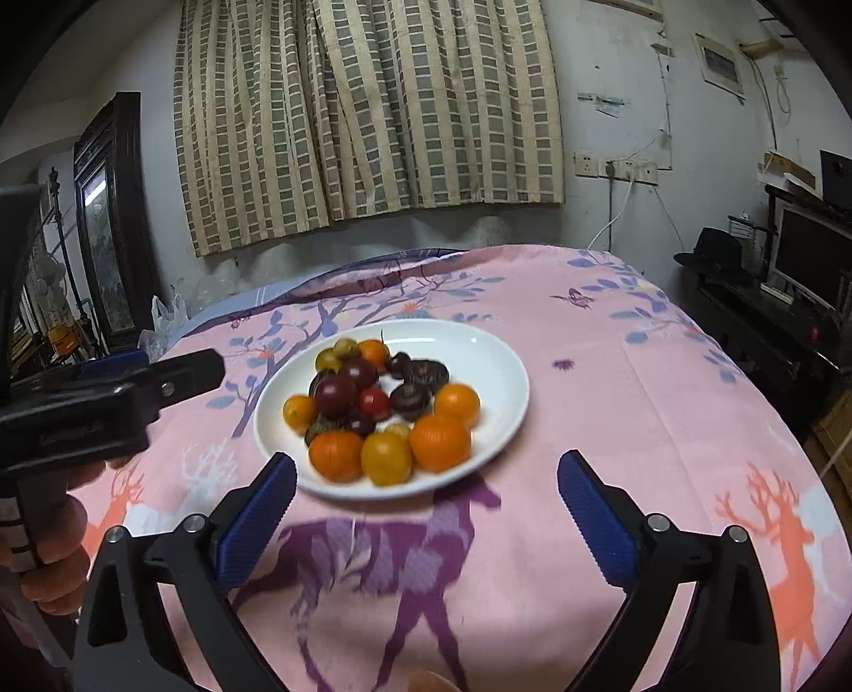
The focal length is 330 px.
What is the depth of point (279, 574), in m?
0.174
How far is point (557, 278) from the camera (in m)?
0.549
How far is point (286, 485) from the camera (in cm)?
9.9
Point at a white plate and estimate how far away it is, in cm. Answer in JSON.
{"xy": [477, 359], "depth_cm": 34.3}
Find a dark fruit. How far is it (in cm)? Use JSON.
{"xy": [412, 397], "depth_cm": 27.6}
